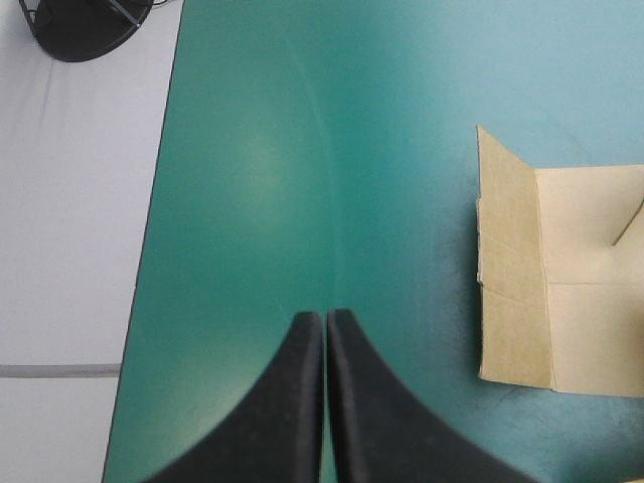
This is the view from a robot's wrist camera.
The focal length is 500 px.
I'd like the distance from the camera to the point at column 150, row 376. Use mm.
Estimated at 432 mm.
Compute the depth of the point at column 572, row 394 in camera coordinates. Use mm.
It's roughly 359 mm from the lens.
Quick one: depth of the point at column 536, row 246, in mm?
Maybe 389 mm.
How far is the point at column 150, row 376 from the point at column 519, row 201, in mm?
They're about 338 mm apart.
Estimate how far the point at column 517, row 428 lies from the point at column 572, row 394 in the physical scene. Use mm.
They're about 45 mm apart.
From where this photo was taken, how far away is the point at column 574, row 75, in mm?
About 435 mm from the camera.
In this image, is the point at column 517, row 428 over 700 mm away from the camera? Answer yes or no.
No
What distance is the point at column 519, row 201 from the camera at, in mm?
Roughly 386 mm.
